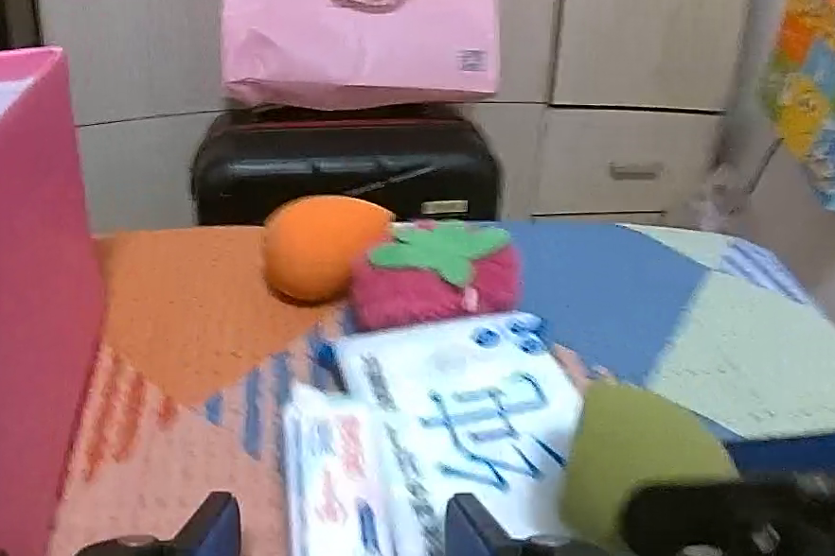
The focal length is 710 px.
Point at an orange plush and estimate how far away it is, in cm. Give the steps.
Pixel: (314, 239)
Endpoints: (328, 196), (328, 300)
Apparent size = 300 − 196 = 104 px
Real size ≈ 4.1 cm
Distance from the camera = focal length × real size / apparent size = 710 × 4.1 / 104 = 28.0 cm
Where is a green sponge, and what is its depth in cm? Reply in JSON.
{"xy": [635, 436], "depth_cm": 15.1}
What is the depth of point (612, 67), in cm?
95.1
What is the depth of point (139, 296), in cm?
29.2
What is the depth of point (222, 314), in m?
0.28
